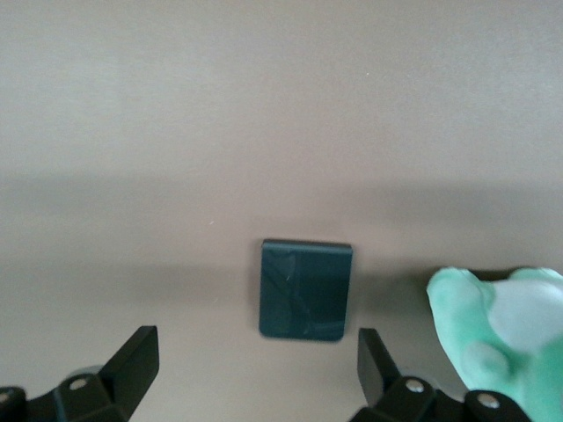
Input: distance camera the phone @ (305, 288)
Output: Looks like 277 mm.
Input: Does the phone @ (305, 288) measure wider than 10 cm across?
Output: no
